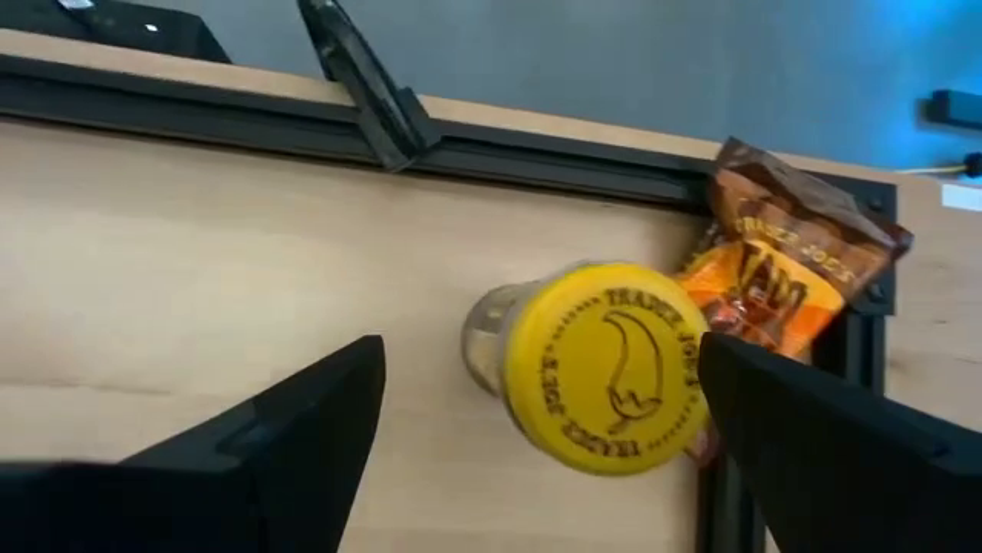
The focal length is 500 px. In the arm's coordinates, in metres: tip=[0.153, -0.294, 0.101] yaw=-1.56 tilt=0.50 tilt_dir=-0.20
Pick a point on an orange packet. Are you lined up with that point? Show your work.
Orange packet: at (775, 263)
Going straight down, the gripper lands at: (535, 357)
Gap right in the image ≈ 0.112 m
Gap up in the image ≈ 0.034 m
Image right, in the arm's axes = (cos(yaw), sin(yaw)) = (cos(-1.56), sin(-1.56)) = (0.011, -1.000)
Image up, in the arm's axes = (-sin(yaw), cos(yaw)) = (1.000, 0.011)
Move = gap right · image right + gap up · image up = 0.112 · (0.011, -1.000) + 0.034 · (1.000, 0.011) = (0.035, -0.112) m
Goal = tip + move = (0.153, -0.294) + (0.035, -0.112) = (0.188, -0.406) m
Distance to move = √(0.035² + (-0.112)²) = 0.117 m
Lined up (within 0.02 m)? 0.117 ≥ 0.02, so no
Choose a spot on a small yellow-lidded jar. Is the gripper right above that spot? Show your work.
Small yellow-lidded jar: at (597, 366)
Going straight down, the gripper lands at: (535, 357)
Gap right in the image ≈ 0.014 m
Gap up in the image ≈ -0.002 m
Image right, in the arm's axes = (cos(yaw), sin(yaw)) = (cos(-1.56), sin(-1.56)) = (0.011, -1.000)
Image up, in the arm's axes = (-sin(yaw), cos(yaw)) = (1.000, 0.011)
Move = gap right · image right + gap up · image up = 0.014 · (0.011, -1.000) + (-0.002) · (1.000, 0.011) = (-0.002, -0.014) m
Goal = tip + move = (0.153, -0.294) + (-0.002, -0.014) = (0.151, -0.308) m
Distance to move = √((-0.002)² + (-0.014)²) = 0.014 m
Lined up (within 0.02 m)? 0.014 < 0.02, so yes
